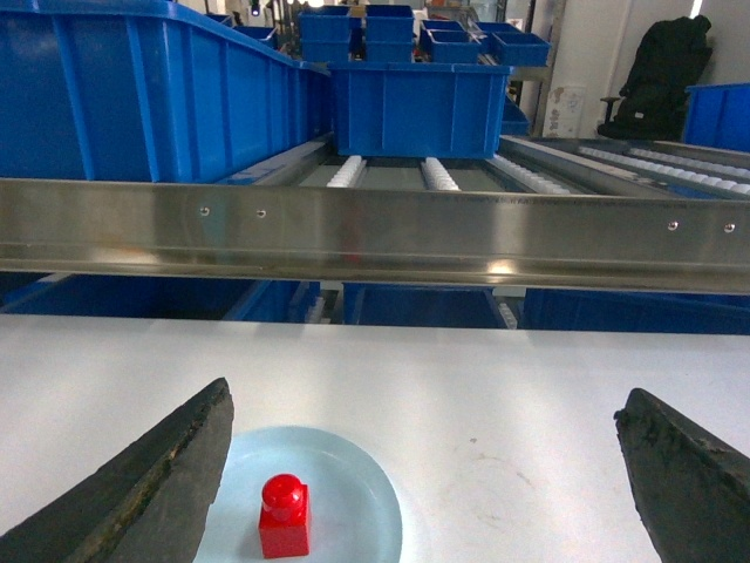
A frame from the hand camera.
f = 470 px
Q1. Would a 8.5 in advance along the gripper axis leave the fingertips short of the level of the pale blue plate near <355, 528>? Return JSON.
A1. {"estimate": false}

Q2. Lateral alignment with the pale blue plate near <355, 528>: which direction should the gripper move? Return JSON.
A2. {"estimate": "left"}

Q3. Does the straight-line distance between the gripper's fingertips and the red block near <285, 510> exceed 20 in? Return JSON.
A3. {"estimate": false}

